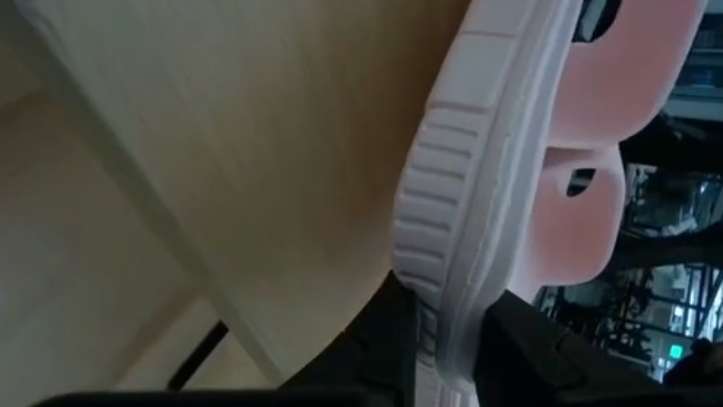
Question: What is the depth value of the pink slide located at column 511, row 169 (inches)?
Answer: 3.3 inches

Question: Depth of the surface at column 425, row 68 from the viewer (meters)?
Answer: 0.168 meters

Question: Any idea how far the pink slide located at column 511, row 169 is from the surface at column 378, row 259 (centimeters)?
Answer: 9.0 centimeters

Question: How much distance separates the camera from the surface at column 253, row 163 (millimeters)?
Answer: 111 millimeters

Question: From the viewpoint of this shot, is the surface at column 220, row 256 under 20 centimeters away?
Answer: Yes

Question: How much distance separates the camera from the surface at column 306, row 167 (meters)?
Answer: 0.127 meters

